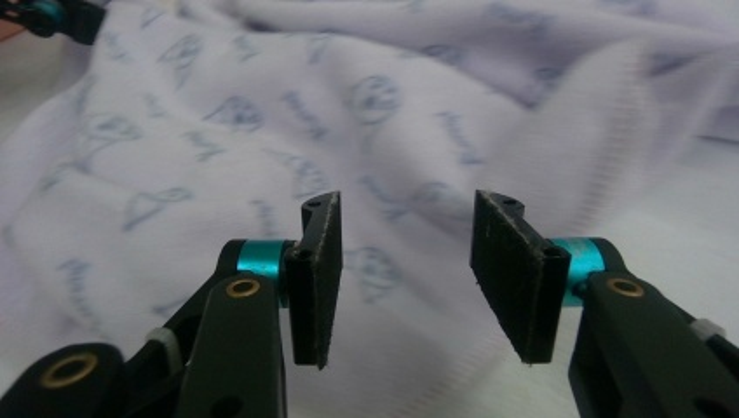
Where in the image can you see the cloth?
[264, 114]

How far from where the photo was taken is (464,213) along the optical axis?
0.479 ft

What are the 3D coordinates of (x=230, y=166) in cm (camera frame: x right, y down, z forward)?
(-6.4, -2.0, 17.5)

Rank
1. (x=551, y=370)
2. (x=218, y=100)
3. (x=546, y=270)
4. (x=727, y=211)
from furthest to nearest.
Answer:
(x=218, y=100), (x=727, y=211), (x=551, y=370), (x=546, y=270)

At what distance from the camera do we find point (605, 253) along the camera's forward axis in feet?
0.26

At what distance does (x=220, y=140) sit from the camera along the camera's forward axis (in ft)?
0.60

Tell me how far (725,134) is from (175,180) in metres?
0.25

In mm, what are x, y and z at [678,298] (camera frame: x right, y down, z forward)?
(108, 31, 131)

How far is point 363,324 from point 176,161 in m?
0.12

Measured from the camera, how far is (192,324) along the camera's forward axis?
6.8 cm

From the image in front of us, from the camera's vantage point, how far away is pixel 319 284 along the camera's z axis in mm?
75

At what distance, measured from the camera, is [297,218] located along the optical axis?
162mm

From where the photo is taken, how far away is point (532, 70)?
18.9 centimetres

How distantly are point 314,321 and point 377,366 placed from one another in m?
0.07

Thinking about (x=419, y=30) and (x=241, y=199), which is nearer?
(x=241, y=199)

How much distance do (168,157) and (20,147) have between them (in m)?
0.11

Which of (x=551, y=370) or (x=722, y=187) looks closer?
(x=551, y=370)

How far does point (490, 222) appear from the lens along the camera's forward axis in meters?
0.09
